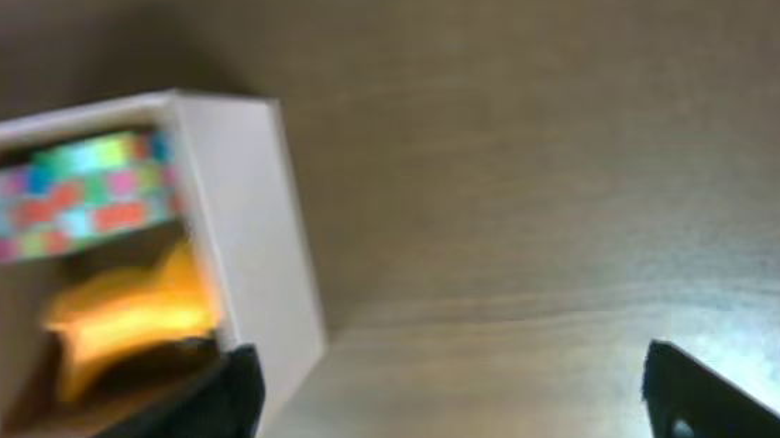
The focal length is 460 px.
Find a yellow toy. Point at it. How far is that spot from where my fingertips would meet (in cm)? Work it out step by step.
Where the fingertips would meet: at (440, 370), depth ~ 9.5 cm
Yellow toy: at (133, 310), depth ~ 28.8 cm
Ahead = object depth - fingertip depth = 28.8 - 9.5 = 19.3 cm
Right of the fingertips ~ -19.6 cm
Down from the fingertips ~ 3.4 cm
Total distance = sqrt(ahead**2 + right**2 + down**2) = sqrt(19.3**2 + (-19.6)**2 + 3.4**2) = 27.7 cm
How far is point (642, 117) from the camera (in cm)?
29.1
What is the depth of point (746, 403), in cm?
6.7
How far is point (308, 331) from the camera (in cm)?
31.9
